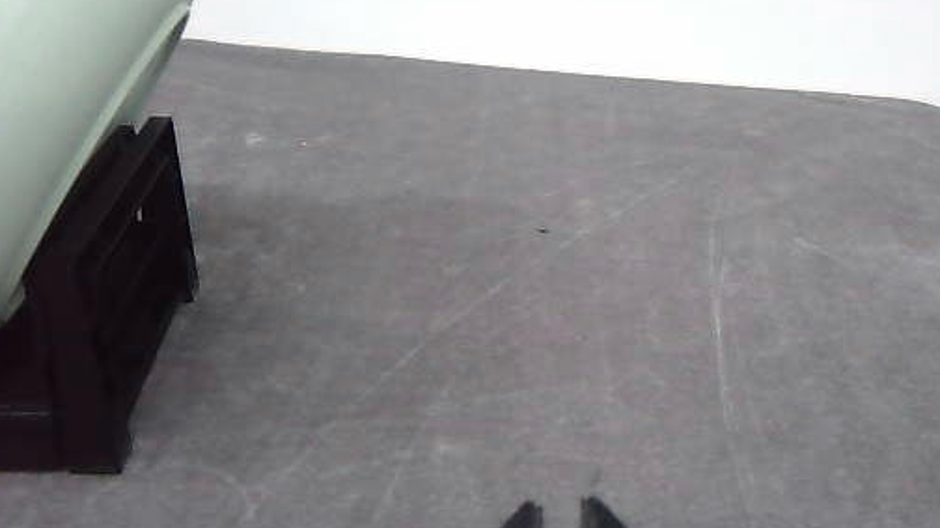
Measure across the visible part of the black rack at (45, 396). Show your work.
Real size ≈ 13.6 cm
Edge pixels: (17, 470), (163, 118)
Size in pixels = √((163 − 17)² + (470 − 118)²) = 381 px
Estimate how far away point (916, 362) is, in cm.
38.5
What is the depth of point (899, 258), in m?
0.474
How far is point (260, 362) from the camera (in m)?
0.333
